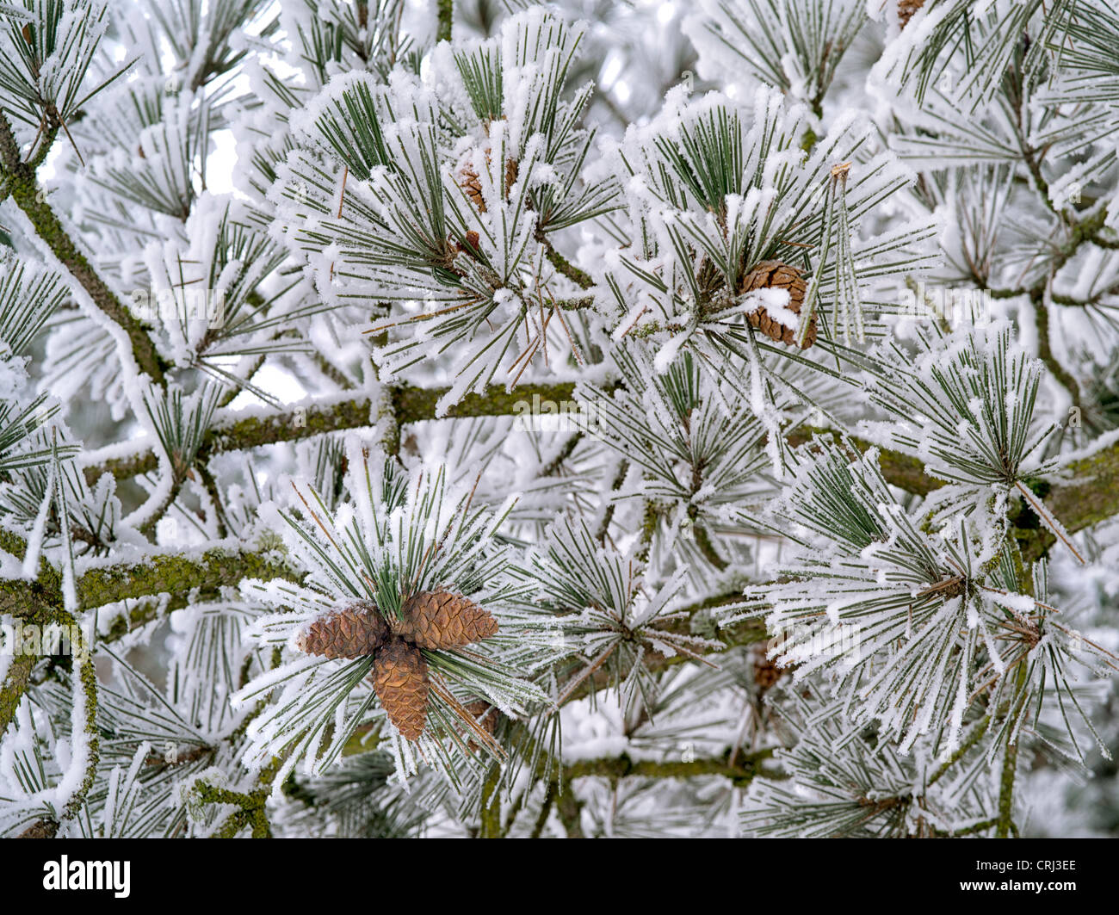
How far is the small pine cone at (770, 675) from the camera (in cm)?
331.6
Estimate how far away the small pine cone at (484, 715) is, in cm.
258.0
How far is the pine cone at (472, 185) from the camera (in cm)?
236.5
